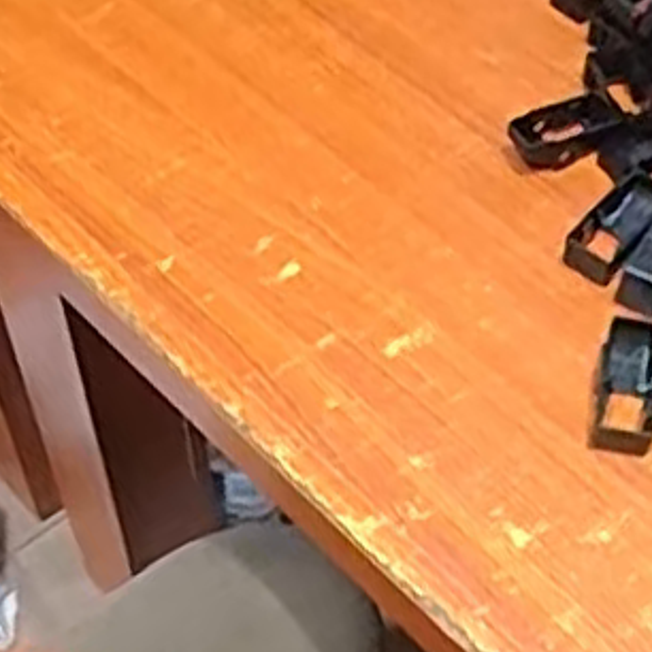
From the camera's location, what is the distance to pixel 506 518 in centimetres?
44.4

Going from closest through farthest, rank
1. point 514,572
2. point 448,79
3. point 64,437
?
point 514,572
point 448,79
point 64,437

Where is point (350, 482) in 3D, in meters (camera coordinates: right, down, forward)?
(0.009, 0.056, 0.453)

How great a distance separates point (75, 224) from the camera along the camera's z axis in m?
0.52

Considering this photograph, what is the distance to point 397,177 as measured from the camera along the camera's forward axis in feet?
1.79

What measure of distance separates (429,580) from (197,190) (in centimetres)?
20.1

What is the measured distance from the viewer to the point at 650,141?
1.781 ft

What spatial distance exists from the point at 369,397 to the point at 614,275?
11.3cm

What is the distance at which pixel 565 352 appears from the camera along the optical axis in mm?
486

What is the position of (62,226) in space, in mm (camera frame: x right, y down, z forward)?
(-106, -40, 521)

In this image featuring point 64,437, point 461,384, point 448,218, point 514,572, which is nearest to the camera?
point 514,572

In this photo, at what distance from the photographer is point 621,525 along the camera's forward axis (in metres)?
0.44

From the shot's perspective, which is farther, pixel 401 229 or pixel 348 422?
pixel 401 229

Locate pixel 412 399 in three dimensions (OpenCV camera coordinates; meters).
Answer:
(0.033, 0.028, 0.476)

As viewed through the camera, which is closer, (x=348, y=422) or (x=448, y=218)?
(x=348, y=422)

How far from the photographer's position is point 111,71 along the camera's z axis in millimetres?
583

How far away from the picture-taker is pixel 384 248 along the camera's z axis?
1.704ft

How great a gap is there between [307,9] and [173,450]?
316 mm

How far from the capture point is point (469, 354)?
48.8 centimetres

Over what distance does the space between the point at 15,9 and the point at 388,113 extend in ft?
0.60

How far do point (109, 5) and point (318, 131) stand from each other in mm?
129

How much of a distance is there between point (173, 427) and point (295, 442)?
0.33 metres

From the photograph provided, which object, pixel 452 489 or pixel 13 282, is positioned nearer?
pixel 452 489
